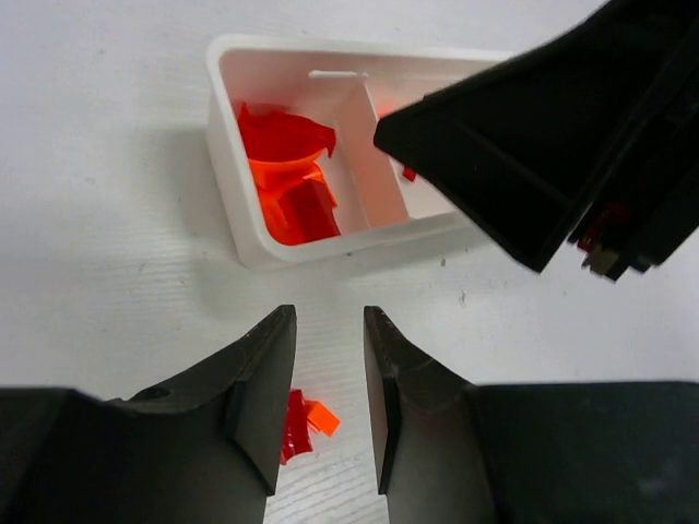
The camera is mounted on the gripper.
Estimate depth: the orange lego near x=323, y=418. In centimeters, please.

Depth: 20.5 centimeters.

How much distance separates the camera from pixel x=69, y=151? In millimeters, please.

Roughly 192 millimeters from the viewpoint.

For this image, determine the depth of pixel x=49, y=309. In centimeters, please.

Approximately 17.5 centimeters.

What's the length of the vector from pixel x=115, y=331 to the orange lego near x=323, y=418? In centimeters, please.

10.2 centimeters

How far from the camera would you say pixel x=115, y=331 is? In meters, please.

It's roughly 0.185 meters from the lens.

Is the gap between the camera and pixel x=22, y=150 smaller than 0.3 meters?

Yes

